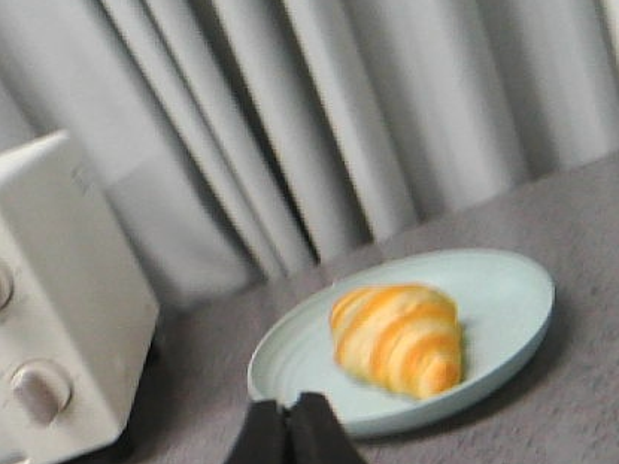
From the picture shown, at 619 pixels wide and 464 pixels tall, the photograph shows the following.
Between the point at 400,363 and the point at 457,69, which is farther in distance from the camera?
the point at 457,69

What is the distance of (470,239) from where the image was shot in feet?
2.079

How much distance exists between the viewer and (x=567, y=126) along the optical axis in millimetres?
721

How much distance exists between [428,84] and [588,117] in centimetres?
15.8

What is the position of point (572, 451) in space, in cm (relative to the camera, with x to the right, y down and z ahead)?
(12.3, 10.3, 34.4)

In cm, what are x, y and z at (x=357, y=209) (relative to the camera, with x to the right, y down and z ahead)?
(4.8, -2.3, 74.4)

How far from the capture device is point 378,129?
2.333 feet

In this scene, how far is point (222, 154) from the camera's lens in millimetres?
700

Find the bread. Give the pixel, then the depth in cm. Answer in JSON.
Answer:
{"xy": [398, 339], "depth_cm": 42.8}

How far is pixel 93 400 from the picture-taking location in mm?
453

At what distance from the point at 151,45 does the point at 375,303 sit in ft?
1.130

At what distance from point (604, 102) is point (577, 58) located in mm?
50

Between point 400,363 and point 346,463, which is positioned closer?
point 346,463

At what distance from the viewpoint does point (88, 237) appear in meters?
0.539

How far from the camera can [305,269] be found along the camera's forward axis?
28.55 inches

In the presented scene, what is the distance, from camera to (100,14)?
67.0 centimetres

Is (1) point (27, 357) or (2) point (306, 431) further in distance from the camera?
(1) point (27, 357)

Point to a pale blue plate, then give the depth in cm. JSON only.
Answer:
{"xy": [509, 302], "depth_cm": 48.3}

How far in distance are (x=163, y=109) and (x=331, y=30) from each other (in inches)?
6.93
